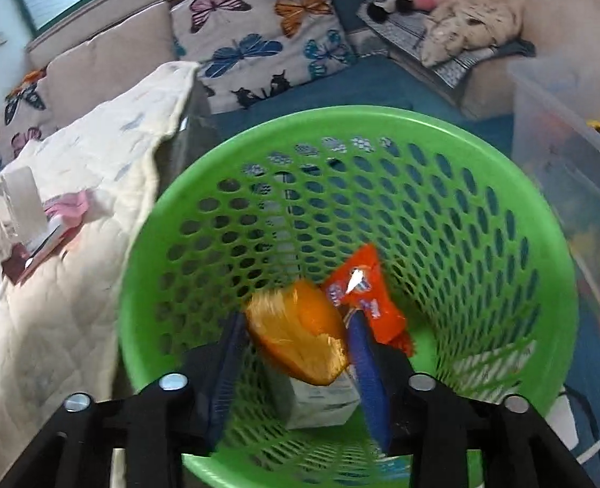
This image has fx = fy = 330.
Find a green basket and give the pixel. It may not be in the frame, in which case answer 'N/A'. 535,222
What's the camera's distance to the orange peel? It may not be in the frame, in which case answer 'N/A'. 12.5 centimetres
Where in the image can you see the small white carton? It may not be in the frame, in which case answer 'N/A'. 321,399
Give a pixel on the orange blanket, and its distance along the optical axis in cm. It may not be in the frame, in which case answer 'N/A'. N/A
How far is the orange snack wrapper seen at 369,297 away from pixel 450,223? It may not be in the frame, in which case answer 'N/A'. 11.8 centimetres
